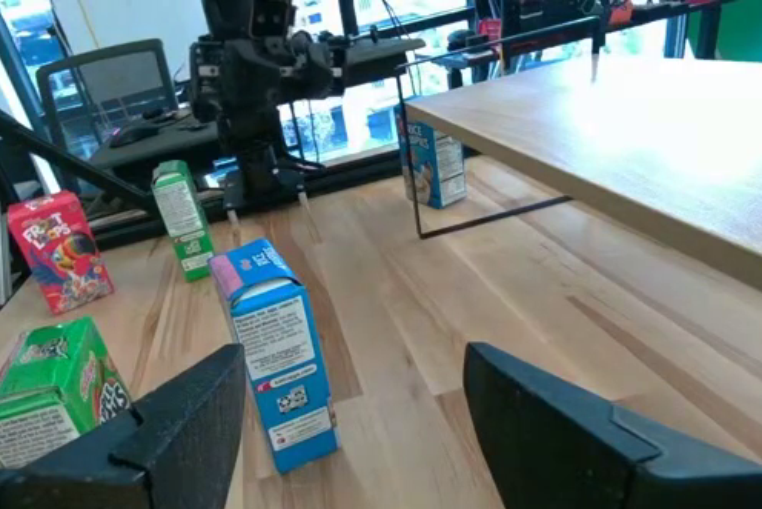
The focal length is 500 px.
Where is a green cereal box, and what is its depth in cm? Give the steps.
Pixel: (178, 206)
Edges: (165, 162), (203, 276)
Span in pixels = √((203 − 165)² + (276 − 162)²) = 120 px
Real span ≈ 13.6 cm
Distance from the camera = focal length × real span ÷ span in pixels = 500 × 13.6 ÷ 120 = 56.7 cm
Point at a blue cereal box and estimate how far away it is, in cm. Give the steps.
Pixel: (435, 179)
Edges: (401, 165), (462, 158)
Span in pixels = √((462 − 401)² + (165 − 158)²) = 61 px
Real span ≈ 7.2 cm
Distance from the camera = focal length × real span ÷ span in pixels = 500 × 7.2 ÷ 61 = 59.0 cm
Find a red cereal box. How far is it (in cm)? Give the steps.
Pixel: (46, 220)
Edges: (37, 198), (81, 303)
Span in pixels = √((81 − 37)² + (303 − 198)²) = 114 px
Real span ≈ 12.9 cm
Distance from the camera = focal length × real span ÷ span in pixels = 500 × 12.9 ÷ 114 = 56.6 cm
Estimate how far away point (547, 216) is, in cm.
53.4
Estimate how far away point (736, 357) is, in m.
0.31
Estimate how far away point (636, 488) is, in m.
0.06
